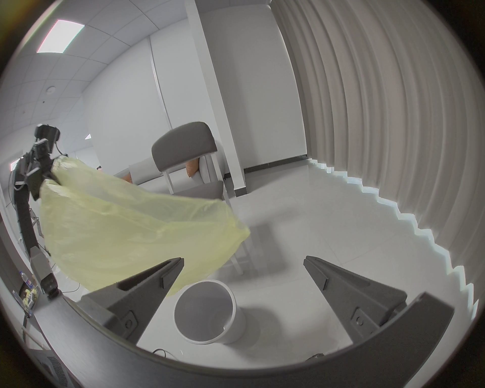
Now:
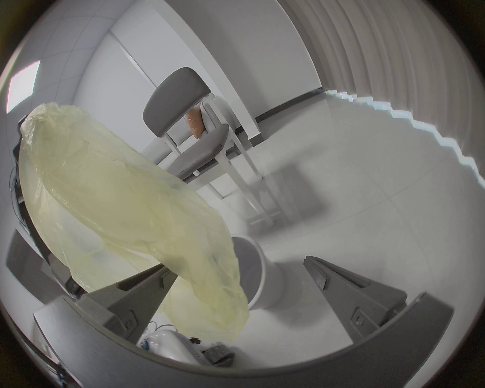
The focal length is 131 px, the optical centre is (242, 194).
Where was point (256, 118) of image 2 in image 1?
[244, 169]
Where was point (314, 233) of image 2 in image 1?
[276, 286]
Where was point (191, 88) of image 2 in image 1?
[201, 142]
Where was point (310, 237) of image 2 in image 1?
[272, 289]
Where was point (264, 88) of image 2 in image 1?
[258, 145]
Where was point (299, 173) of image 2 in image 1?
[271, 232]
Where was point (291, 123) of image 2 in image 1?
[273, 183]
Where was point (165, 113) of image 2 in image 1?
[172, 153]
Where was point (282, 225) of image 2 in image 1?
[250, 276]
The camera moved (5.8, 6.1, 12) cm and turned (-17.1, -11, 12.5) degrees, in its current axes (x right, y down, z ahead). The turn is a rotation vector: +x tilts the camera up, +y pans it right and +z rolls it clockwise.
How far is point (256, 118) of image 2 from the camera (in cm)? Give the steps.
Same point in image 1: (244, 169)
Lens distortion: too large to triangulate
Depth ≈ 172.2 cm
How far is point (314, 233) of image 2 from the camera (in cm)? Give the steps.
Same point in image 1: (276, 286)
Lens distortion: too large to triangulate
Depth ≈ 47.1 cm
